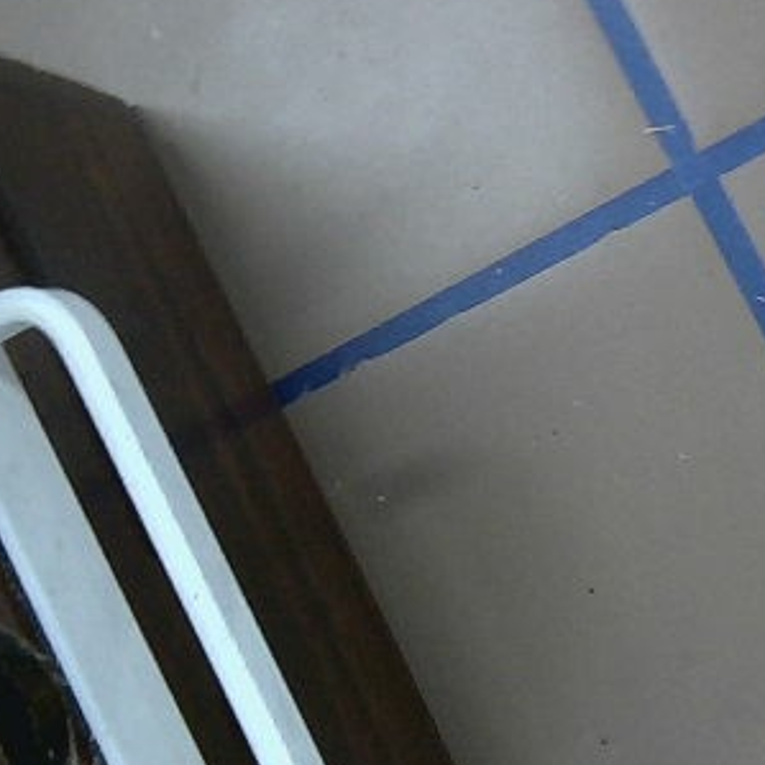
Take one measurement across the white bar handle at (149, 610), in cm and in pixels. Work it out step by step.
Real size ≈ 3.8 cm
Opposite edges: (58, 655), (231, 572)
Apparent size = √((231 − 58)² + (655 − 572)²) = 192 px
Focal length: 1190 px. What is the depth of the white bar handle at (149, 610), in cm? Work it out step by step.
Depth = focal length × real size ÷ apparent size = 1190 × 3.8 ÷ 192 = 23.6 cm
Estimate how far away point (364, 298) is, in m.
0.40
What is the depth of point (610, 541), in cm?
38.1
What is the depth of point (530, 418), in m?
0.39
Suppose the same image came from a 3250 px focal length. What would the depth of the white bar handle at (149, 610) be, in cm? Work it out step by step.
Depth = focal length × real size ÷ apparent size = 3250 × 3.8 ÷ 192 = 64.3 cm
